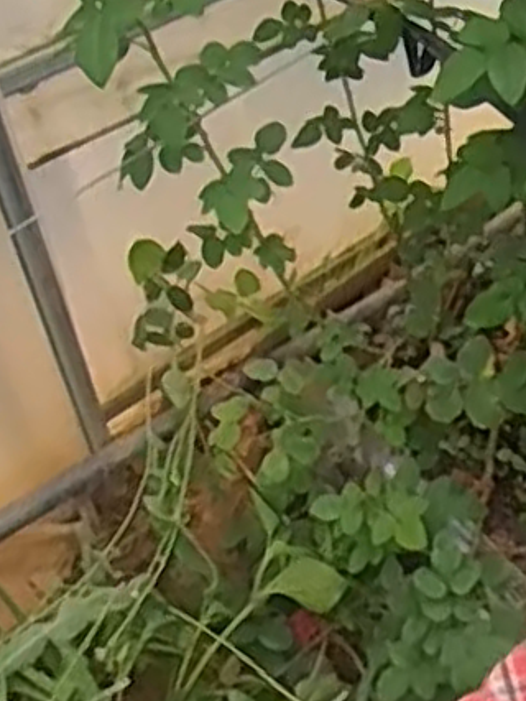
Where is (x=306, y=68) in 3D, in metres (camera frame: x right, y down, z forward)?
(0.048, -0.315, 1.138)

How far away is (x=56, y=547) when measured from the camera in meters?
1.297

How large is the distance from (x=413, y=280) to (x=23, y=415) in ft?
1.616

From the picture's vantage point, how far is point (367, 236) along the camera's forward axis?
1.454 meters

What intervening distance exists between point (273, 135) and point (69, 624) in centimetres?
56.6

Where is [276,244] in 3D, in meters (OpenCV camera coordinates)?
(0.014, -0.108, 1.049)

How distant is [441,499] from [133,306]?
47.5 centimetres

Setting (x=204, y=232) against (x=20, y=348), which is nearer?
(x=204, y=232)

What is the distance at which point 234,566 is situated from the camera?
142.1 centimetres

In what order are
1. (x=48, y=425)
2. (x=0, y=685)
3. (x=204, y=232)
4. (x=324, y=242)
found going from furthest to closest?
(x=324, y=242) > (x=48, y=425) > (x=0, y=685) > (x=204, y=232)

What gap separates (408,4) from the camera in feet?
3.198

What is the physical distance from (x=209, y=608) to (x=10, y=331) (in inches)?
14.97

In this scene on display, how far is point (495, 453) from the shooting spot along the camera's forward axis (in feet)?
3.749

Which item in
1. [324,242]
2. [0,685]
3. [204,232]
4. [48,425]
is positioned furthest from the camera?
[324,242]

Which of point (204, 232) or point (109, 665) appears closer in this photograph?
point (204, 232)

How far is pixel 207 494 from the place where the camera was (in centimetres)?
144.2

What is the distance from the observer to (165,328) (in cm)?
127.1

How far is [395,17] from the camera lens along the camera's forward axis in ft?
3.197

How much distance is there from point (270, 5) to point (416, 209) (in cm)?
27.3

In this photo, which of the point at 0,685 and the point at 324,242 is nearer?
the point at 0,685

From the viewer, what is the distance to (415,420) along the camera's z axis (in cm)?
112.7

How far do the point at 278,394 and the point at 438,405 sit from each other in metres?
0.170

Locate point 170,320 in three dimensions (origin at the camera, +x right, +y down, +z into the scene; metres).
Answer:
(-0.112, -0.039, 1.270)
